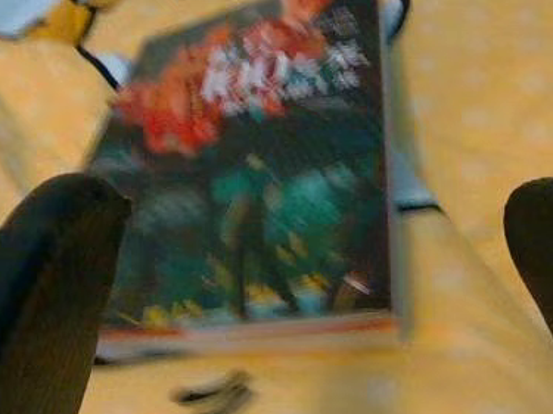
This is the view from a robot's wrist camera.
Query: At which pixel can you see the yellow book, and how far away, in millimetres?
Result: There isn't a yellow book in this view.
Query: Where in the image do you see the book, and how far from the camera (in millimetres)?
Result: [245, 155], 233 mm
